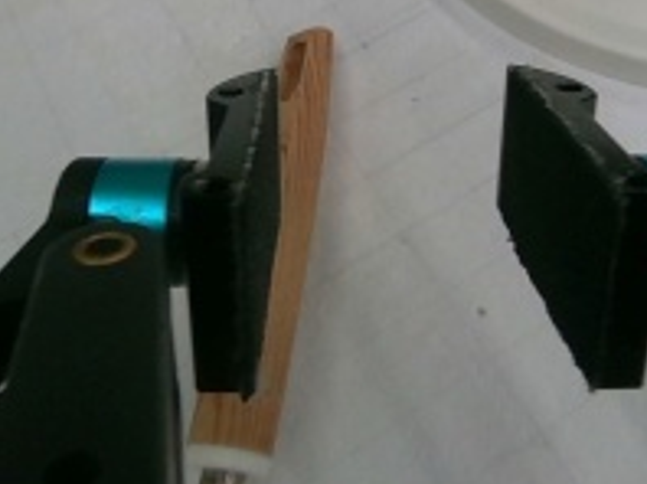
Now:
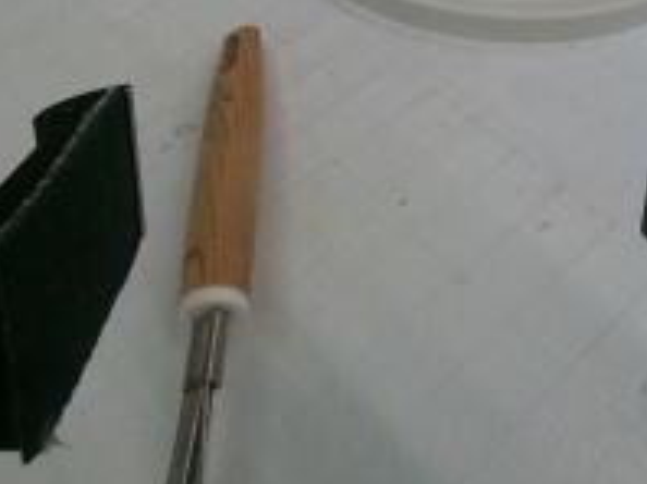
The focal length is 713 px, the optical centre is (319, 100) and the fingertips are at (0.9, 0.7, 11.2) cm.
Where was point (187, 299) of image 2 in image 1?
[194, 454]
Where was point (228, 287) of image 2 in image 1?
[243, 449]
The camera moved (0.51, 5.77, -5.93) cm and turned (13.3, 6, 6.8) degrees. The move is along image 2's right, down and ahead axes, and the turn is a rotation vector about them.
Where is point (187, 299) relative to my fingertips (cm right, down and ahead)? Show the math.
Match in image 1: (194, 454)
Lens distortion: small
With the camera's turn undone = (194, 454) rotated by (-13.3, -6, -6.8) degrees = (150, 725)
Parallax in y = 725 - 299 = 426 px
Pixels from centre = 725 - 100 = 625 px
Depth = (focal length · move down - pixels from centre · move ahead) / parallax = (713 · 5.77 - 625 · (-5.93)) / 426 = (4114.01 - (-3706.25)) / 426 = 7820.26 / 426 = 18.4 cm
Right of the camera = (x - centre x) · depth / focal length = (187 - 319) · 18.4 / 713 = -3.4 cm
Down from the camera = (y - centre y) · depth / focal length = (299 - 100) · 18.4 / 713 = 5.1 cm
Offset = (right, down, depth) - fingertips = (-3.4, 5.1, 18.4) - (0.9, 0.7, 11.2) = (-4.3, 4.4, 7.2) cm
Between the fingers? no
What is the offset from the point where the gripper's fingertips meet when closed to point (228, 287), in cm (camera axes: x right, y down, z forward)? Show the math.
Match in image 1: (243, 449)
Lens distortion: small
With the camera's turn undone = (243, 449) rotated by (-13.3, -6, -6.8) degrees = (208, 706)
Parallax in y = 706 - 287 = 419 px
Pixels from centre = 706 - 100 = 606 px
Depth = (focal length · move down - pixels from centre · move ahead) / parallax = (713 · 5.77 - 606 · (-5.93)) / 419 = (4114.01 - (-3593.58)) / 419 = 7707.59 / 419 = 18.4 cm
Right of the camera = (x - centre x) · depth / focal length = (228 - 319) · 18.4 / 713 = -2.3 cm
Down from the camera = (y - centre y) · depth / focal length = (287 - 100) · 18.4 / 713 = 4.8 cm
Offset = (right, down, depth) - fingertips = (-2.3, 4.8, 18.4) - (0.9, 0.7, 11.2) = (-3.2, 4.1, 7.2) cm
Between the fingers? no
